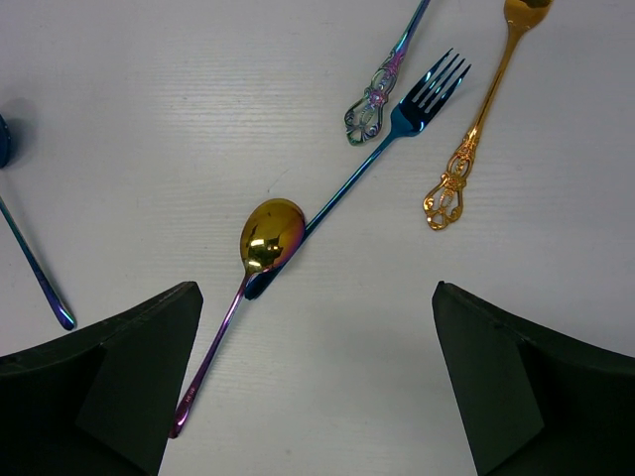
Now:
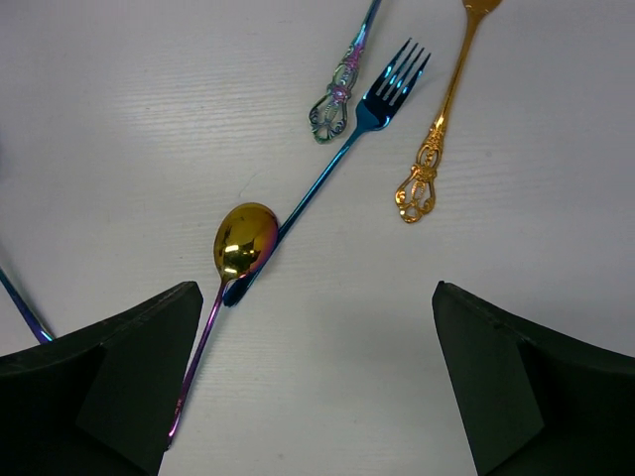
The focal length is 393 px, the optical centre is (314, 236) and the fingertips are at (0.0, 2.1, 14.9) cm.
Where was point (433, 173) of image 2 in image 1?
[462, 182]
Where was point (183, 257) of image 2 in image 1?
[208, 247]
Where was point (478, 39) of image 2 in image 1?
[517, 54]
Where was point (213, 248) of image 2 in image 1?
[240, 240]
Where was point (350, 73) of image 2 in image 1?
[389, 79]
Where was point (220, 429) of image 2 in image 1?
[230, 421]
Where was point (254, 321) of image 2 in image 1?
[273, 316]
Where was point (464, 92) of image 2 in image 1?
[500, 105]
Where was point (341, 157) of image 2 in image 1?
[373, 160]
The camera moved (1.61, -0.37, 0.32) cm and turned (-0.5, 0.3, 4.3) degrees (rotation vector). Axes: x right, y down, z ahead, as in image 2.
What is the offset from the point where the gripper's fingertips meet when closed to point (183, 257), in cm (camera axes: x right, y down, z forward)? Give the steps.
Same point in image 1: (208, 247)
Lens distortion: small
With the camera's turn undone = (208, 247) rotated by (0.5, -0.3, -4.3) degrees = (207, 252)
Shift in x = 207 - 183 = 24 px
Pixels from centre = 207 - 314 = -107 px
Depth = (focal length * move right - pixels from centre * move ahead) / shift = (393 * 1.61 - (-107) * 0.32) / 24 = (632.73 - (-34.24)) / 24 = 666.97 / 24 = 27.8 cm
Right of the camera = (x - centre x) * depth / focal length = (183 - 314) * 27.8 / 393 = -9.3 cm
Down from the camera = (y - centre y) * depth / focal length = (257 - 236) * 27.8 / 393 = 1.5 cm
Offset = (right, down, depth) - fingertips = (-9.3, 1.5, 27.8) - (0.0, 2.1, 14.9) = (-9.3, -0.6, 12.9) cm
Between the fingers? no
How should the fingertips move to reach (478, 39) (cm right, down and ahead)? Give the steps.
Same point in image 1: (517, 54)
Lens distortion: small
With the camera's turn undone = (517, 54) rotated by (0.5, -0.3, -4.3) degrees = (501, 36)
Shift in x = 501 - 478 = 23 px
Pixels from centre = 501 - 314 = 187 px
Depth = (focal length * move right - pixels from centre * move ahead) / shift = (393 * 1.61 - 187 * 0.32) / 23 = (632.73 - 59.84) / 23 = 572.89 / 23 = 24.9 cm
Right of the camera ~ 10.6 cm
Down from the camera ~ -12.7 cm
Offset = (right, down, depth) - fingertips = (10.6, -12.7, 24.9) - (0.0, 2.1, 14.9) = (10.6, -14.8, 10.0) cm
Between the fingers? no
